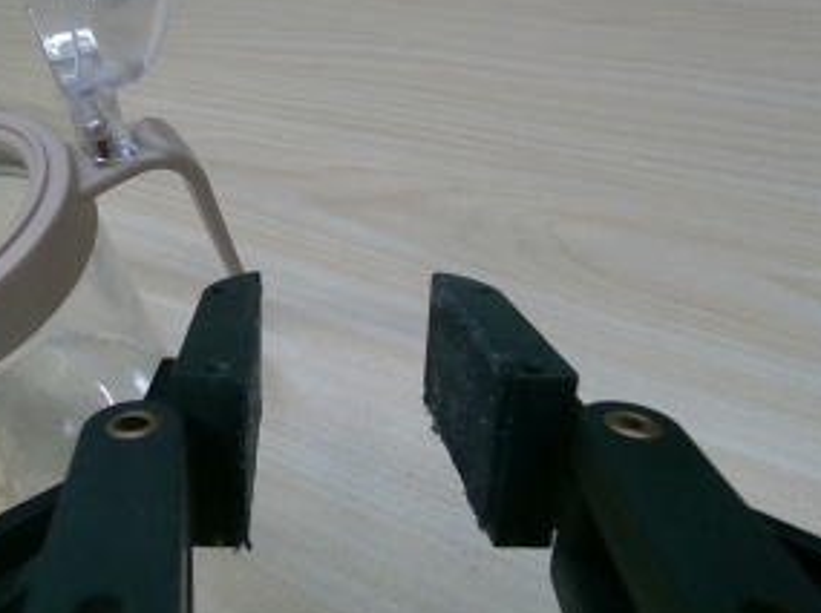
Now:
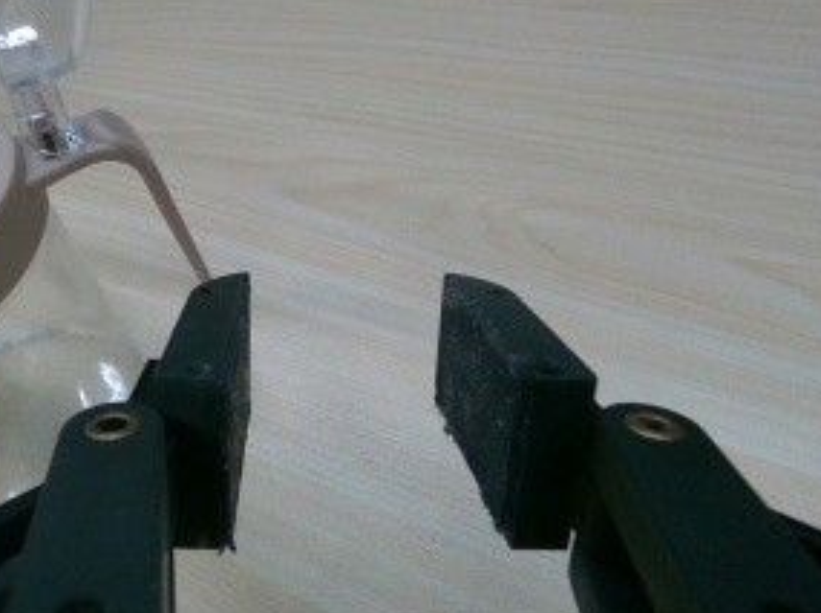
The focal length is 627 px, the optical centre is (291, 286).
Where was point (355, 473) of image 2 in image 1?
[395, 486]
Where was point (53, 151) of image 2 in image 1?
[107, 159]
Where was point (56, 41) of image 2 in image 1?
[115, 49]
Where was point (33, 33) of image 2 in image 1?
[92, 40]
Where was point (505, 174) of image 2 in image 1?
[535, 186]
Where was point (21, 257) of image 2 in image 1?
[75, 266]
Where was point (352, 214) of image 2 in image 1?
[383, 224]
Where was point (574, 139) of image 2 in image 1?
[604, 152]
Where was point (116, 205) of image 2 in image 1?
[142, 211]
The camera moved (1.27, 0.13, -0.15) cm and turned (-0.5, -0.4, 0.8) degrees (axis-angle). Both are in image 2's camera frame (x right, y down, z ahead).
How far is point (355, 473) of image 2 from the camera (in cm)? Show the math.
Same point in image 1: (395, 486)
Lens distortion: small
Without the rotation = (395, 486) rotated by (0.5, 0.4, -0.8) degrees = (402, 479)
Shift in x = 402 - 355 = 47 px
Pixels from centre = 402 - 291 = 111 px
Depth = (focal length * move right - pixels from centre * move ahead) / shift = (627 * 1.27 - 111 * (-0.15)) / 47 = (796.29 - (-16.65)) / 47 = 812.94 / 47 = 17.3 cm
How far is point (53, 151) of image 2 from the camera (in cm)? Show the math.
Same point in image 1: (107, 159)
Lens distortion: small
Without the rotation = (107, 159) rotated by (0.5, 0.4, -0.8) degrees = (110, 156)
Shift in x = 110 - 53 = 57 px
Pixels from centre = 110 - 291 = -181 px
Depth = (focal length * move right - pixels from centre * move ahead) / shift = (627 * 1.27 - (-181) * (-0.15)) / 57 = (796.29 - 27.15) / 57 = 769.14 / 57 = 13.5 cm
